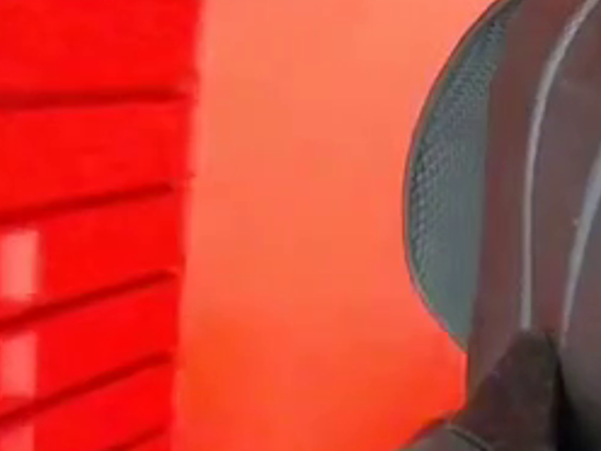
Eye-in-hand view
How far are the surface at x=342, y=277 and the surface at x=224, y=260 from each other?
47 millimeters
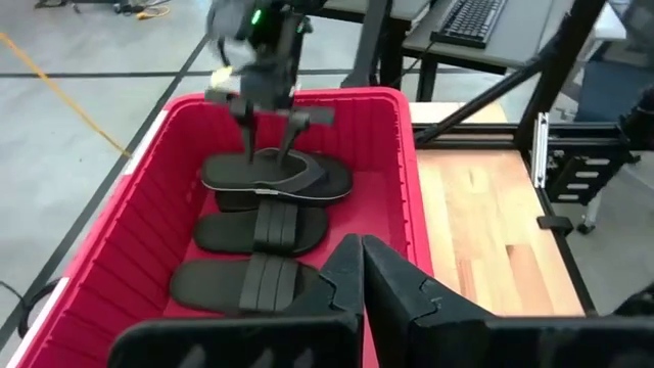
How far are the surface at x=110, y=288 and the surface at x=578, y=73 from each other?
1906 millimeters
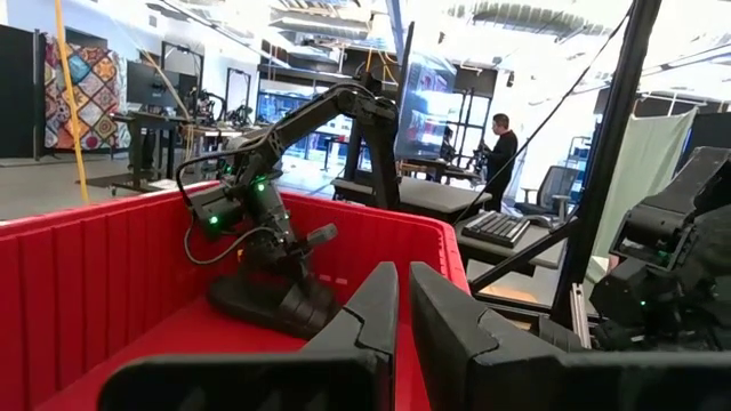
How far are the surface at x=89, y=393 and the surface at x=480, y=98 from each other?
6032 millimeters
